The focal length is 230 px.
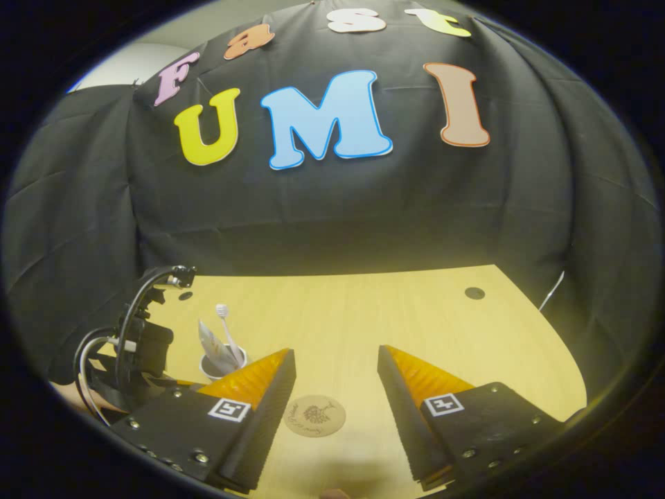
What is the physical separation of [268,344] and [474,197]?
25.32 inches

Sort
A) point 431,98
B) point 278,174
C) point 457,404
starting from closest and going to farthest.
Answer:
point 457,404 → point 431,98 → point 278,174

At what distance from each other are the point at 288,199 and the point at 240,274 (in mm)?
385

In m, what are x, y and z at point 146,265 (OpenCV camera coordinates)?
(-1.001, 0.090, 0.881)

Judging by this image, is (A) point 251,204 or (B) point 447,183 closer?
(B) point 447,183

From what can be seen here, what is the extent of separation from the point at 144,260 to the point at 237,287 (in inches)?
30.55

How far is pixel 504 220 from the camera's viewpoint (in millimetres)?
489

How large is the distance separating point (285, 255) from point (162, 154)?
0.79 meters

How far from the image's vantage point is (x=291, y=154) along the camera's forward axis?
1.986ft

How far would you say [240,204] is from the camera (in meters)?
0.71

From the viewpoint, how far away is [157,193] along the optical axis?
0.75 m

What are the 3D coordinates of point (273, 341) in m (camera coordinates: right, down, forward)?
(-0.118, 0.209, 0.402)

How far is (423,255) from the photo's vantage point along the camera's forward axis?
617 mm

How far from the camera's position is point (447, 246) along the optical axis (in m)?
0.59

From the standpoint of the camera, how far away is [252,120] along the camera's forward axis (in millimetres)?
589

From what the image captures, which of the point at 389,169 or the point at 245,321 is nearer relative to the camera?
the point at 245,321

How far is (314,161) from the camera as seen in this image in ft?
1.94

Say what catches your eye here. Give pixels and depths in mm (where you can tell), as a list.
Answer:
- coaster [315, 416]: 234 mm
- cup [222, 362]
